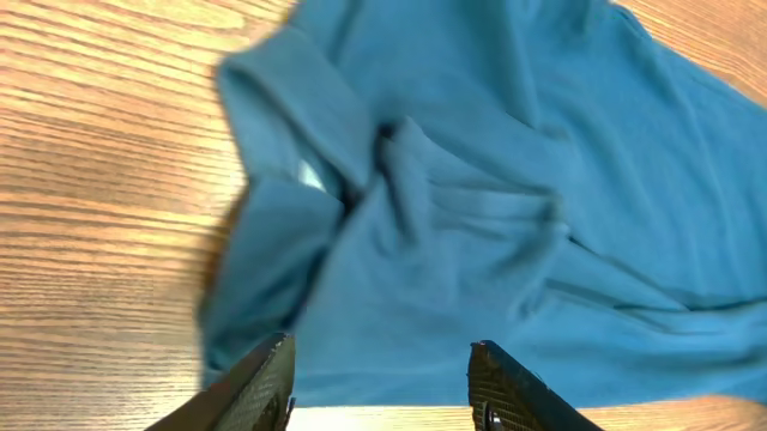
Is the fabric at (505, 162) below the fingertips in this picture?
No.
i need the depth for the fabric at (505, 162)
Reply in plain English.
Looks like 29.8 centimeters.
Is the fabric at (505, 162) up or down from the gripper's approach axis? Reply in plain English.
It's down.
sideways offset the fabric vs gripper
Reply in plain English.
Around 9.2 centimeters right.
